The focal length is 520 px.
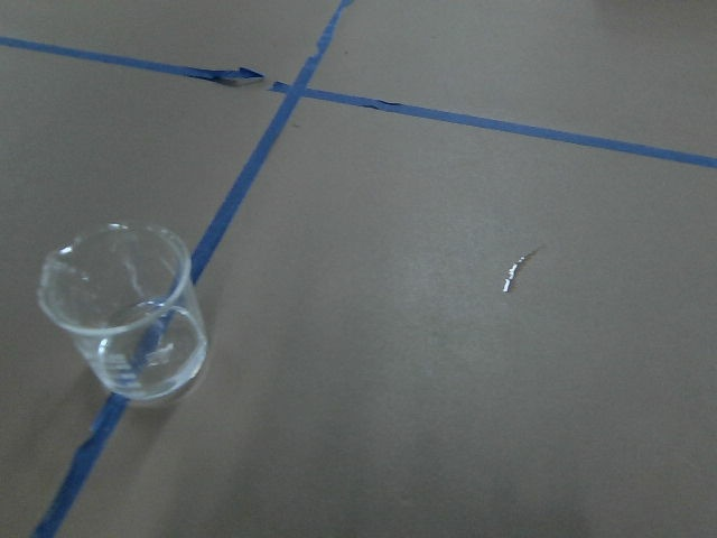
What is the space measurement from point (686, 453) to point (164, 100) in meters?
0.354

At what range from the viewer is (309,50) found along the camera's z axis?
15.45 inches

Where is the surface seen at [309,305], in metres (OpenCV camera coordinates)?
(-0.024, 0.019, 0.252)

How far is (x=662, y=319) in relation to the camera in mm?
256

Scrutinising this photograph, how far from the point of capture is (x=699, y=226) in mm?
297

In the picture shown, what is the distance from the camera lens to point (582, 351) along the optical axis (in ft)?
0.799

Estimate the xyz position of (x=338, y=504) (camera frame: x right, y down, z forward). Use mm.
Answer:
(-8, 91, 197)

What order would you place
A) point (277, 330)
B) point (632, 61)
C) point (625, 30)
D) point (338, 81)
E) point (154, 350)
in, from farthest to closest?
1. point (625, 30)
2. point (632, 61)
3. point (338, 81)
4. point (277, 330)
5. point (154, 350)

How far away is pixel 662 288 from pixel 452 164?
0.136m

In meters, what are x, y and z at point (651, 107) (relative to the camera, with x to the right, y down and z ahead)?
(0.207, -0.114, 0.367)

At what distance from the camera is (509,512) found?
0.199 meters

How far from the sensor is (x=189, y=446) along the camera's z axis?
0.208 metres

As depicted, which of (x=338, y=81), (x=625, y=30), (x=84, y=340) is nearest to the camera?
(x=84, y=340)

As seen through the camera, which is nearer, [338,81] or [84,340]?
[84,340]

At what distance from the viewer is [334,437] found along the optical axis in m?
0.213

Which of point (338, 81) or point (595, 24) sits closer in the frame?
point (338, 81)

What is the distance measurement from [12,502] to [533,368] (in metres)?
0.218

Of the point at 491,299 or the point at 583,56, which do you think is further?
the point at 583,56

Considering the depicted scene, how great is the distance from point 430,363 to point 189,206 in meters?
0.158

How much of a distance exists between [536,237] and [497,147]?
0.077 meters

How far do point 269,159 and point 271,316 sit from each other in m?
0.113

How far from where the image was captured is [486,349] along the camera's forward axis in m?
0.242

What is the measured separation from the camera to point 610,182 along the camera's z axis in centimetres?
31.7
